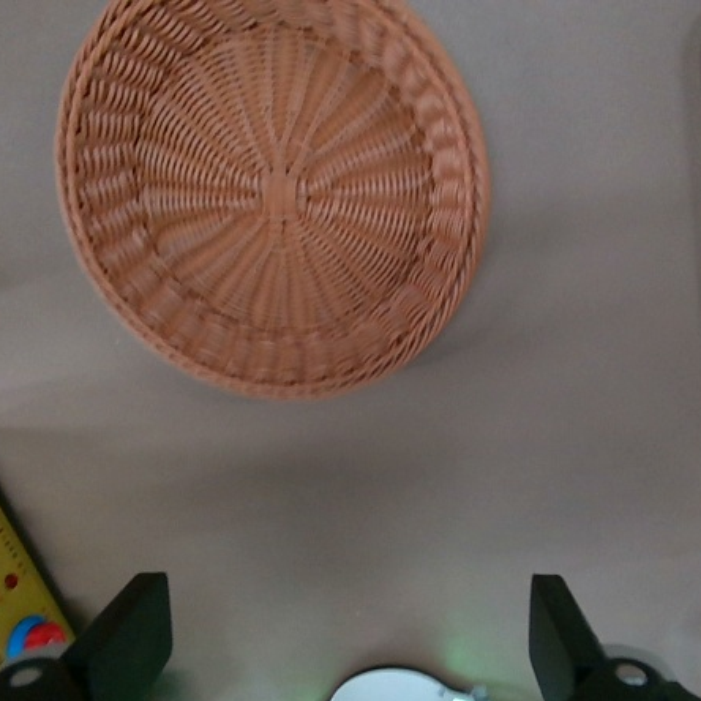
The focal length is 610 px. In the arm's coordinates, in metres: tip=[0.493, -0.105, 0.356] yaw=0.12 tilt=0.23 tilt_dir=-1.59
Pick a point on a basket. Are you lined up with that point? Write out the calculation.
Basket: at (273, 193)
Going straight down, the gripper lands at: (395, 288)
Error right in the picture ≈ -0.088 m
Error up in the picture ≈ 0.070 m
Picture right, in the arm's axes = (cos(yaw), sin(yaw)) = (cos(0.12), sin(0.12)) = (0.993, 0.120)
Picture up, in the arm's axes = (-sin(yaw), cos(yaw)) = (-0.120, 0.993)
Move = error right · picture right + error up · picture up = -0.088 · (0.993, 0.120) + 0.070 · (-0.120, 0.993) = (-0.096, 0.059) m
New position = tip + move = (0.493, -0.105) + (-0.096, 0.059) = (0.397, -0.046) m
Distance to move = √((-0.096)² + 0.059²) = 0.113 m
Lined up (within 0.02 m)? 0.113 ≥ 0.02, so no
